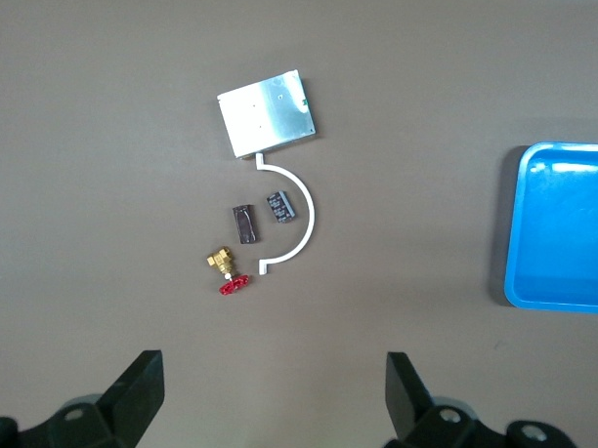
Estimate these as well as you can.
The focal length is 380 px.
The depth of the surface at (114, 264) is 25.9 in.
Seen from the camera, the surface at (564, 139) lies at a depth of 23.6 in.
The surface at (21, 379) is at a depth of 27.2 in.
Measured from the camera, the surface at (54, 224) is 25.8 in away.
Relative to the camera, the surface at (365, 446) sits at a depth of 26.5 in.
